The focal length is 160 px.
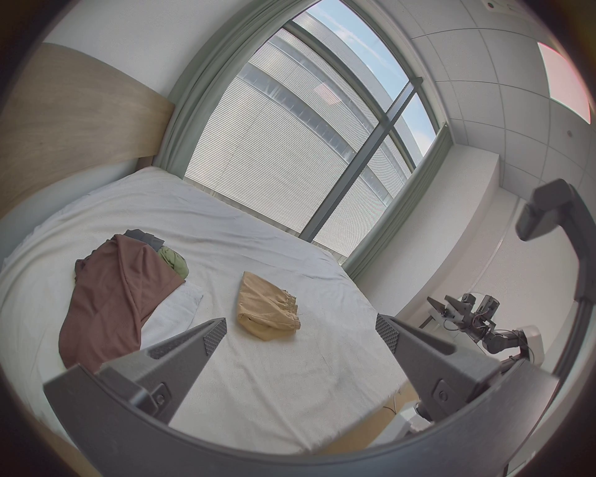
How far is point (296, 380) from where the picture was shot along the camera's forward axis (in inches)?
14.83

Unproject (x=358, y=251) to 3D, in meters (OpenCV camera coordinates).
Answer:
(0.783, 0.153, 1.991)

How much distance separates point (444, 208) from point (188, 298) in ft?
8.508

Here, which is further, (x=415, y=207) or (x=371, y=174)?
(x=415, y=207)

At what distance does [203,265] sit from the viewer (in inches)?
21.45

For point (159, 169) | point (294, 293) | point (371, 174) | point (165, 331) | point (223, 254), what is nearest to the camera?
point (165, 331)

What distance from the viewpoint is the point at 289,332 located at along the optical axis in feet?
1.732

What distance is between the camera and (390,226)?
1958 millimetres

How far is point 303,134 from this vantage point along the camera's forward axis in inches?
50.91

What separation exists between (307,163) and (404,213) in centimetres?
145.4

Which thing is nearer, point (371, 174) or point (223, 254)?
point (223, 254)

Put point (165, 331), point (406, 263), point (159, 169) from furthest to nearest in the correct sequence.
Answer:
point (406, 263)
point (159, 169)
point (165, 331)

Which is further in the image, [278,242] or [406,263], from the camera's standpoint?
[406,263]

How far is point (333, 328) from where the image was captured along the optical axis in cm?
69.5

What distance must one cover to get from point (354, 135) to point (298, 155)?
2.209ft

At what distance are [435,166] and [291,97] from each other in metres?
2.087

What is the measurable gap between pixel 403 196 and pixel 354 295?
1.445 metres

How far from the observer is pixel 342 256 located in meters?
2.075

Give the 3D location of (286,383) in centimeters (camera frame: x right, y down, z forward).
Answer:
(-3.2, 40.4, 35.4)

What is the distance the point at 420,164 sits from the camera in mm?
1705

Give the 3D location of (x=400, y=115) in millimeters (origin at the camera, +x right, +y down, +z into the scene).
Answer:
(1140, -1384, 1320)

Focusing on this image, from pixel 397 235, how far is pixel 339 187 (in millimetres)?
1123

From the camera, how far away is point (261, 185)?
1.409 m
